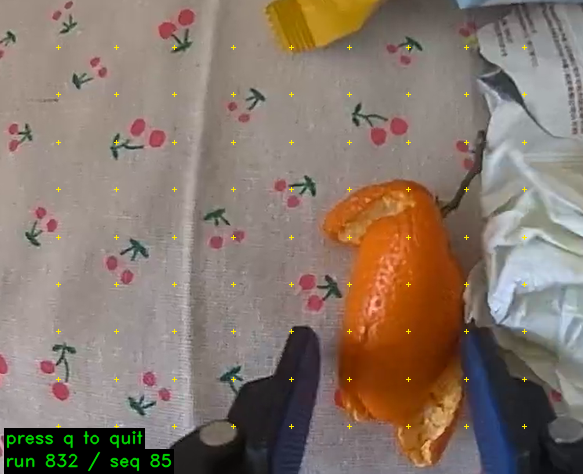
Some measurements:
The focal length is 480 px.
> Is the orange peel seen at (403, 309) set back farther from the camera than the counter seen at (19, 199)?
no
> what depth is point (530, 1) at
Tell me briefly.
The photo places point (530, 1) at a depth of 13.5 cm.
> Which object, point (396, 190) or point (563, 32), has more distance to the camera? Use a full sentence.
Of the two, point (396, 190) and point (563, 32), the farther is point (563, 32).
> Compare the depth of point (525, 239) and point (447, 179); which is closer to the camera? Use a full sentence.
Weighing point (525, 239) against point (447, 179) for camera distance, the nearer is point (525, 239).
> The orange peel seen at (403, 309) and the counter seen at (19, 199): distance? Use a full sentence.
Going straight from the orange peel seen at (403, 309) to the counter seen at (19, 199) covers 12.3 cm.
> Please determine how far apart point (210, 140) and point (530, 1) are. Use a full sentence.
Measured in 3D, the distance from point (210, 140) to point (530, 1) is 11.6 cm.
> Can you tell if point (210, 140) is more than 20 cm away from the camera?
no
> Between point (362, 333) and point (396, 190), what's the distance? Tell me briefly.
The distance from point (362, 333) to point (396, 190) is 3.5 cm.
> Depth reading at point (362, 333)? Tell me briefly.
Point (362, 333) is at a depth of 11.4 cm.
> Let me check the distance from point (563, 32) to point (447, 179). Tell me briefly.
The estimated distance from point (447, 179) to point (563, 32) is 6.9 cm.
